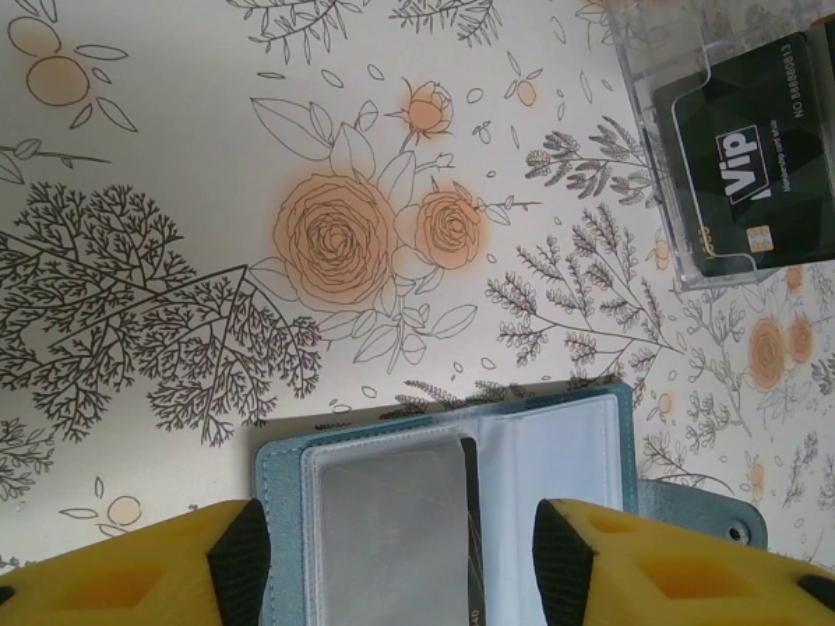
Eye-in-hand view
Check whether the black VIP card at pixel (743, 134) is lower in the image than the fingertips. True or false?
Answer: False
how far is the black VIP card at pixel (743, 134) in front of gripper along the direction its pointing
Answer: 6.5 in
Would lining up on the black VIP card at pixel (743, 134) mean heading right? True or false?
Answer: True
